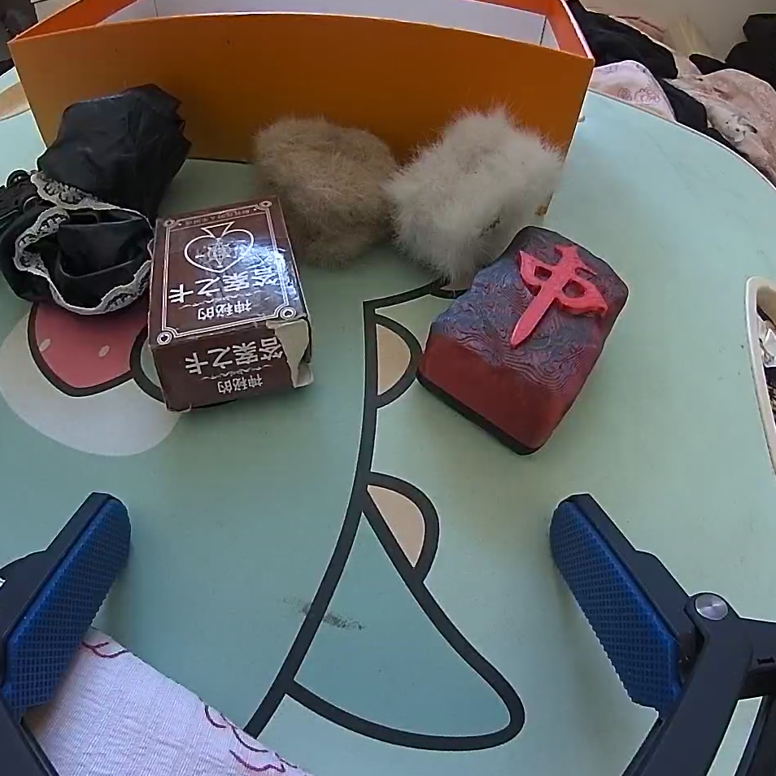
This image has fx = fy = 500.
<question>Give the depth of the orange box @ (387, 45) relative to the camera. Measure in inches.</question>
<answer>About 5.3 inches from the camera.</answer>
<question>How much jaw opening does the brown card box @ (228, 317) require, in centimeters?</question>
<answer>About 3.9 centimeters, judging by the image.</answer>
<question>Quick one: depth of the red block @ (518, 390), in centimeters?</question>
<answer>The red block @ (518, 390) sits about 10.7 centimeters away.</answer>
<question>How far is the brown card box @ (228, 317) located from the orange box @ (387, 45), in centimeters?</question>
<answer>Somewhere around 9.9 centimeters.</answer>
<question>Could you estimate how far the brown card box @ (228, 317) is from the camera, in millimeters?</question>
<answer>Around 118 millimeters.</answer>
